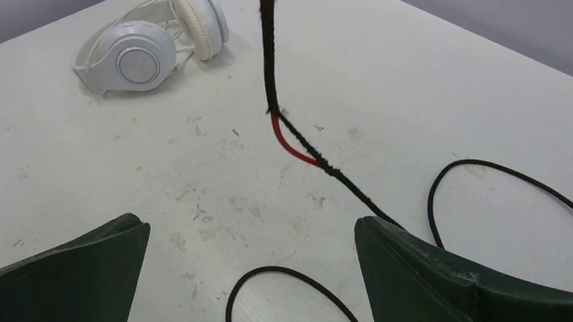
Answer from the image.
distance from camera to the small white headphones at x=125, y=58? 409 millimeters
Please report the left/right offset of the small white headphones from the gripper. 145 millimeters to the left
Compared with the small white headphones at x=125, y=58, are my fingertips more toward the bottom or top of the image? bottom
